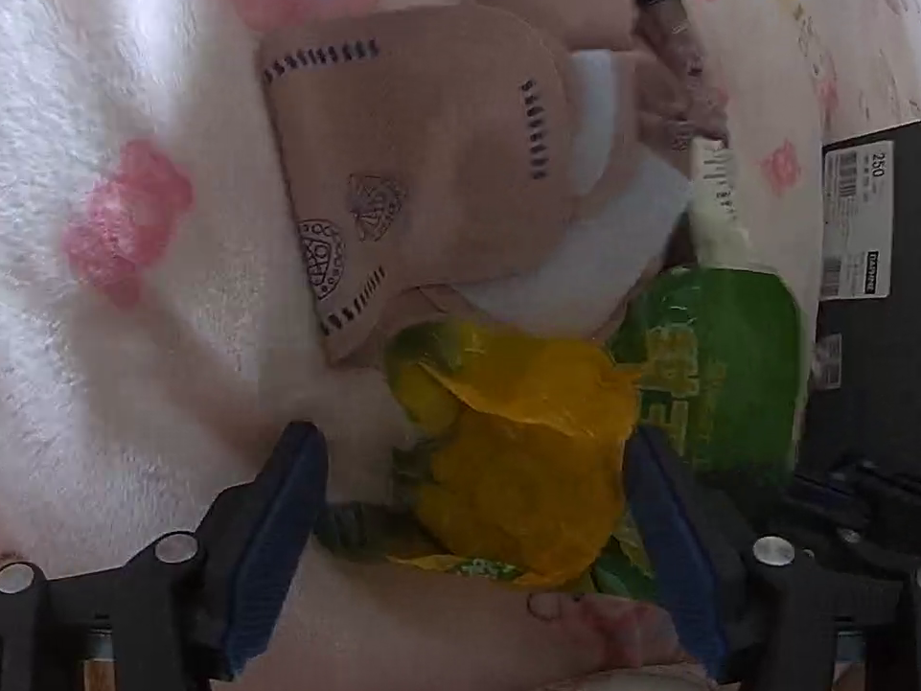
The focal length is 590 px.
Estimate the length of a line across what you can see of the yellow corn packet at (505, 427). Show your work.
Physical size: about 5.2 cm
Edges: (484, 560), (521, 331)
Size in the image = sqrt((521 - 484)^2 + (560 - 331)^2) = 232 px
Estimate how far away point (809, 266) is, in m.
0.277
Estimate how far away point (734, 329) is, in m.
0.142
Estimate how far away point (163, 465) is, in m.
0.102
